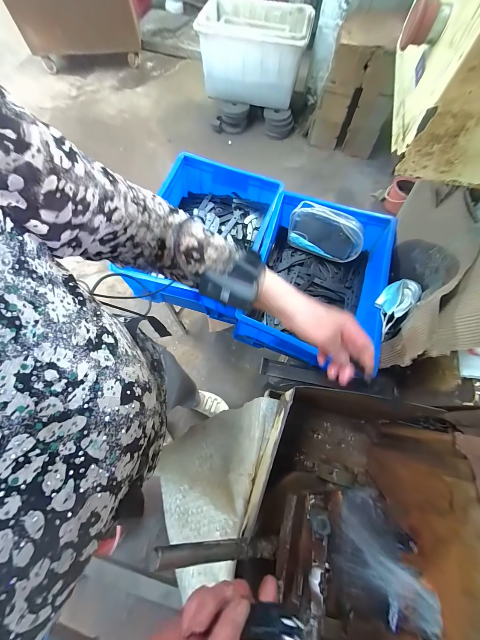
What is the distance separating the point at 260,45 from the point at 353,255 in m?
1.914

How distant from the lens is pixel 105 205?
0.211 metres

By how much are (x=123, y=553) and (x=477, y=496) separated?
4.063 ft

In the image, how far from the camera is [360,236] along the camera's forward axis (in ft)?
2.033

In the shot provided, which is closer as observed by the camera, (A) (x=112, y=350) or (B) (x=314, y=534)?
(A) (x=112, y=350)

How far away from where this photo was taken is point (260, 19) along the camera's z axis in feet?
5.255

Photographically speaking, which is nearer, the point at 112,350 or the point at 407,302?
the point at 112,350

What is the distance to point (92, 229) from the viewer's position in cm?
20.6

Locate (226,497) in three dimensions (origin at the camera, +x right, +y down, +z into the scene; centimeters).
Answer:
(-2.5, 32.3, 43.8)

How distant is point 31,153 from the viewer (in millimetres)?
149

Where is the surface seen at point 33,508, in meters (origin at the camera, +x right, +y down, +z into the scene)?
(-0.119, 0.109, 0.139)

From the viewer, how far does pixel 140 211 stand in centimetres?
25.5

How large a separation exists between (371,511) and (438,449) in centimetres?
21.0

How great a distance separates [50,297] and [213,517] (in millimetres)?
449

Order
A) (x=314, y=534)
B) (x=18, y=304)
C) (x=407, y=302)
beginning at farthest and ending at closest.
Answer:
(x=407, y=302), (x=314, y=534), (x=18, y=304)

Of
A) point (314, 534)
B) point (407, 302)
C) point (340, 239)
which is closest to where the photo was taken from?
point (314, 534)

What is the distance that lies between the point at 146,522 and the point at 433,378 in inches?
49.19

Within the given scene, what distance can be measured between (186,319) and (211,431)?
0.829m

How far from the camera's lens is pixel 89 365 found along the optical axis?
0.542ft

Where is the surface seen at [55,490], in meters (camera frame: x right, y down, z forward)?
(-0.111, 0.103, 0.145)

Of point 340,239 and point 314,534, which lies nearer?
point 314,534

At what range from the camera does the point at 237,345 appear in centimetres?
128.4

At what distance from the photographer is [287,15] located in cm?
181.3
